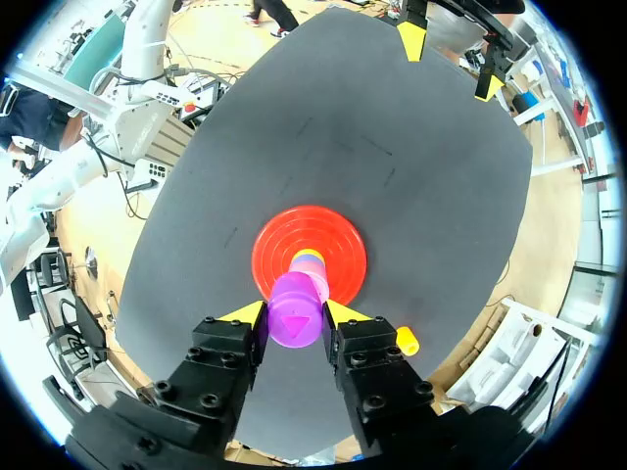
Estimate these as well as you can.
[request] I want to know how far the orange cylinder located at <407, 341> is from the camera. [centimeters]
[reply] 26.4 cm
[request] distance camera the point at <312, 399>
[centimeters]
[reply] 31.7 cm
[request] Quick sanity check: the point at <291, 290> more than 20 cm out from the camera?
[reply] nope
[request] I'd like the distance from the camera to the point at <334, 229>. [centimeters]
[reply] 28.6 cm
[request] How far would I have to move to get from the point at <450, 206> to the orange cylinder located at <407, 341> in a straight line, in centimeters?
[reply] 23.4 cm
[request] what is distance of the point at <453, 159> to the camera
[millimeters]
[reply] 280 mm
